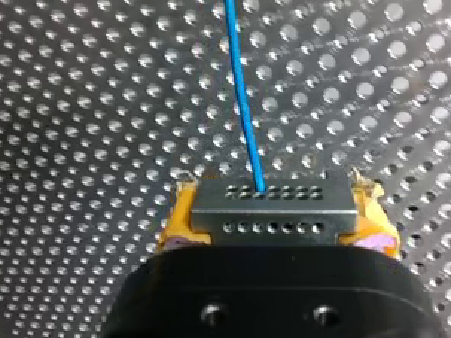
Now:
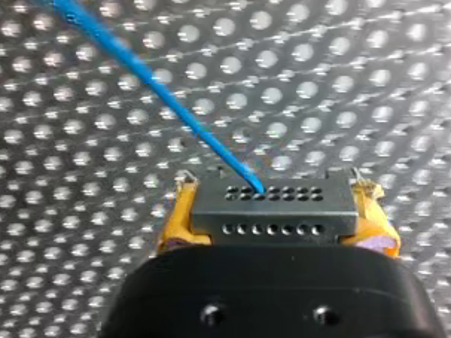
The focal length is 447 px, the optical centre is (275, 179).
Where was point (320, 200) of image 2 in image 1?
moved
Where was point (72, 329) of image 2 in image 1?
out of view
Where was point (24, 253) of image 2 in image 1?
hidden
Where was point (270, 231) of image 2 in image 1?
moved
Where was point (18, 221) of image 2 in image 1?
hidden
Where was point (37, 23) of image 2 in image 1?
[399, 118]
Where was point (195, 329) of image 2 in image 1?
on the gripper
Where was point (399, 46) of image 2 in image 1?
out of view
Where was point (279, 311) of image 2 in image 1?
on the gripper
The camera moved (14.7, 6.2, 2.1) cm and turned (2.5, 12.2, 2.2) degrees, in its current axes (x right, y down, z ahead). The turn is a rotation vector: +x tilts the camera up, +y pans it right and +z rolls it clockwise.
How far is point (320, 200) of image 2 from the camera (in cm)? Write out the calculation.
In image 1: it moved, so can't triangulate
Depth by eye ≈ 12.1 cm
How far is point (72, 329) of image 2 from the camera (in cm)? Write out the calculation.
In image 1: out of view, so can't triangulate
Depth by eye ≈ 32.1 cm
